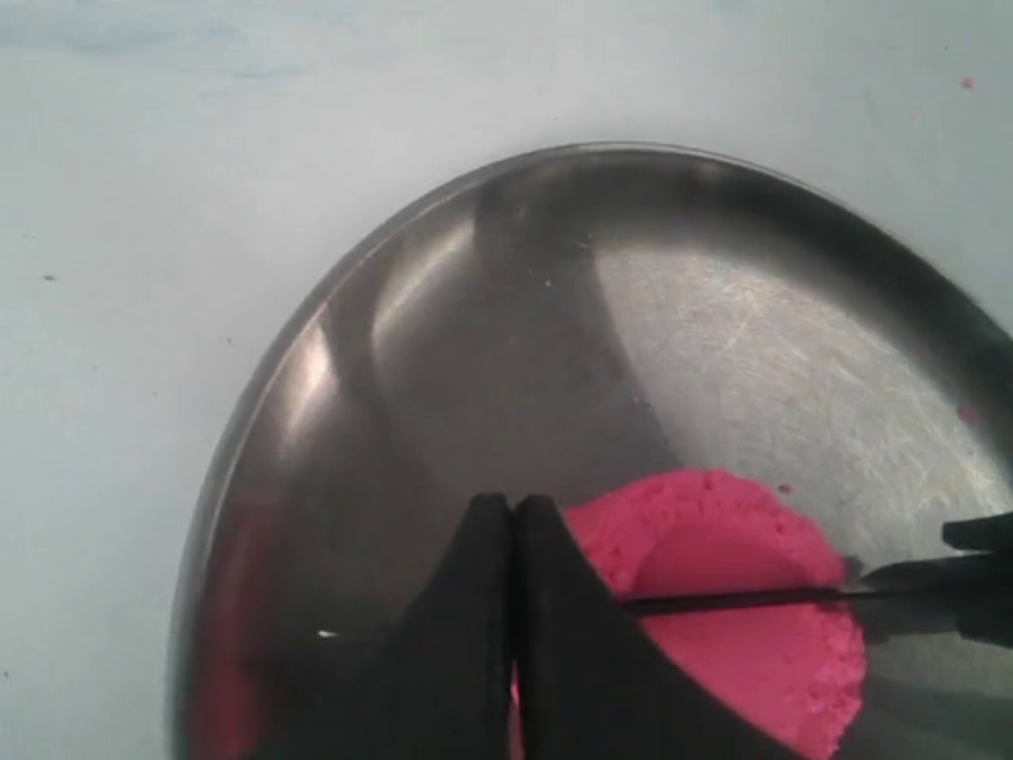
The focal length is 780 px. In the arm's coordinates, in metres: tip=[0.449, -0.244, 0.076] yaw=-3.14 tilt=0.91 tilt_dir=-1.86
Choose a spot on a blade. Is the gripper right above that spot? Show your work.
Blade: at (746, 599)
Spot straight below the gripper: (433, 605)
Gap right in the picture ≈ 0.053 m
Gap up in the picture ≈ 0.000 m
Picture right, in the arm's axes = (cos(yaw), sin(yaw)) = (cos(-3.14), sin(-3.14)) = (-1.000, -0.002)
Picture up, in the arm's axes = (-sin(yaw), cos(yaw)) = (0.002, -1.000)
Move = gap right × picture right + gap up × picture up = 0.053 × (-1.000, -0.002) + 0.000 × (0.002, -1.000) = (-0.053, 0.000) m
New position = tip + move = (0.449, -0.244) + (-0.053, 0.000) = (0.396, -0.244) m
Distance to move = √((-0.053)² + 0.000²) = 0.053 m
Lined up (within 0.02 m)? 0.053 ≥ 0.02, so no
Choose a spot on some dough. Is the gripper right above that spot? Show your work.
Dough: at (792, 665)
Spot straight below the gripper: (433, 605)
Gap right in the picture ≈ 0.062 m
Gap up in the picture ≈ -0.011 m
Picture right, in the arm's axes = (cos(yaw), sin(yaw)) = (cos(-3.14), sin(-3.14)) = (-1.000, -0.002)
Picture up, in the arm's axes = (-sin(yaw), cos(yaw)) = (0.002, -1.000)
Move = gap right × picture right + gap up × picture up = 0.062 × (-1.000, -0.002) + (-0.011) × (0.002, -1.000) = (-0.062, 0.011) m
New position = tip + move = (0.449, -0.244) + (-0.062, 0.011) = (0.387, -0.233) m
Distance to move = √((-0.062)² + 0.011²) = 0.063 m
Lined up (within 0.02 m)? 0.063 ≥ 0.02, so no
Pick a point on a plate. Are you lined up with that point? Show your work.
Plate: at (477, 317)
Spot straight below the gripper: (433, 605)
Gap right in the picture ≈ 0.007 m
Gap up in the picture ≈ 0.069 m
Picture right, in the arm's axes = (cos(yaw), sin(yaw)) = (cos(-3.14), sin(-3.14)) = (-1.000, -0.002)
Picture up, in the arm's axes = (-sin(yaw), cos(yaw)) = (0.002, -1.000)
Move = gap right × picture right + gap up × picture up = 0.007 × (-1.000, -0.002) + 0.069 × (0.002, -1.000) = (-0.007, -0.069) m
New position = tip + move = (0.449, -0.244) + (-0.007, -0.069) = (0.442, -0.313) m
Distance to move = √((-0.007)² + (-0.069)²) = 0.069 m
Lined up (within 0.02 m)? 0.069 ≥ 0.02, so no
